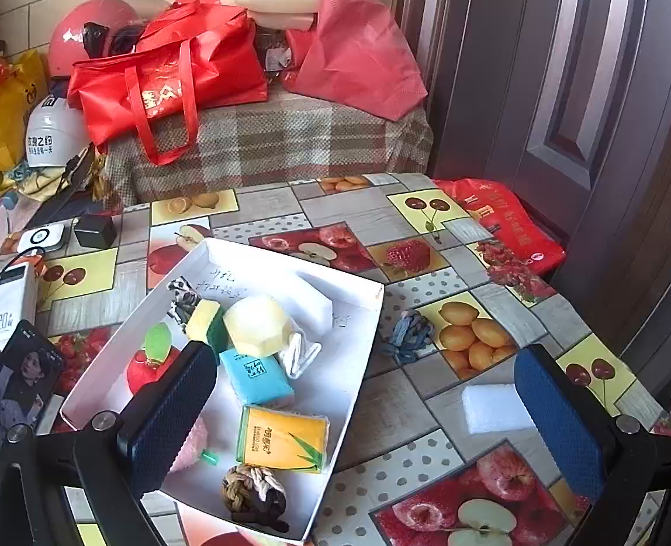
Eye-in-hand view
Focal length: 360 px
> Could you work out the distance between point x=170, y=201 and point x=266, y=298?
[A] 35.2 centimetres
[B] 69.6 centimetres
[A]
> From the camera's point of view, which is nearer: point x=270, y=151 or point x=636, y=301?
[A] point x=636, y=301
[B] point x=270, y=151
[A]
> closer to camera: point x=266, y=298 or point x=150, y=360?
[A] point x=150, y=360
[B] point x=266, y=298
[A]
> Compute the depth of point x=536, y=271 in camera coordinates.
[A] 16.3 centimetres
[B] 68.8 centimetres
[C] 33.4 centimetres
[B]
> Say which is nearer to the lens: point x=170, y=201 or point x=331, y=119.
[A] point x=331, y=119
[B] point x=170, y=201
[B]
